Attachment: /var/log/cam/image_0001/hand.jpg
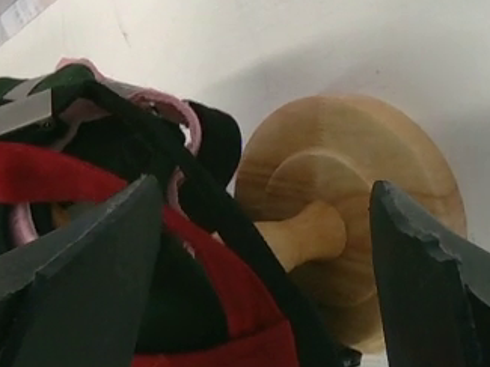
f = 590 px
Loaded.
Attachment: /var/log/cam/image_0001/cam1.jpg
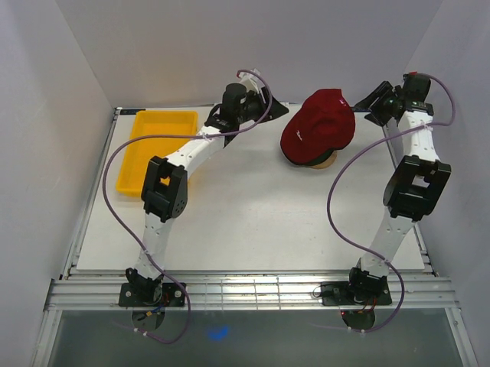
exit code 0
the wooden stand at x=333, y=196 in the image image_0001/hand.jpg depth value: 13.4in
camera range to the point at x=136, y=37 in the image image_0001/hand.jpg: 18.8in
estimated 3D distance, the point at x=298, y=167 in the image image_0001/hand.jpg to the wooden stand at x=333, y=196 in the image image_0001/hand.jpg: 1.2in
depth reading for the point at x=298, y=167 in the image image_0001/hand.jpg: 14.0in
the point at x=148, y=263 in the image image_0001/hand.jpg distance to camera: 5.6in
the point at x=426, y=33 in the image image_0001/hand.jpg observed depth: 12.1in
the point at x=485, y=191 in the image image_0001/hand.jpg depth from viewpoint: 11.9in
